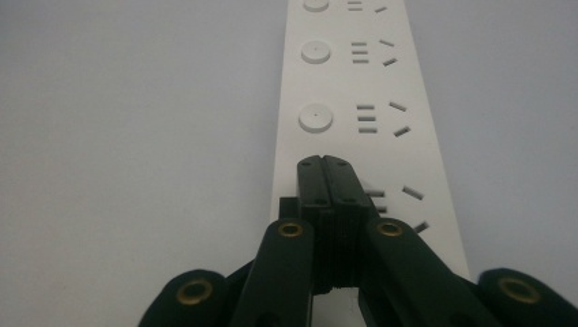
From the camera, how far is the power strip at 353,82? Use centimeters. Depth: 14.3 cm.
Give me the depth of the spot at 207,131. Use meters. 0.169 m or so.
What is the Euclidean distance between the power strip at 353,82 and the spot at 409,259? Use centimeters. Estimated: 10.2 cm.
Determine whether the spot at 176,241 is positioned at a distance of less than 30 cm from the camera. yes
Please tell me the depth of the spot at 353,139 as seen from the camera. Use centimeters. 12.6 cm from the camera.
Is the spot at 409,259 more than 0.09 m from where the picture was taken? no
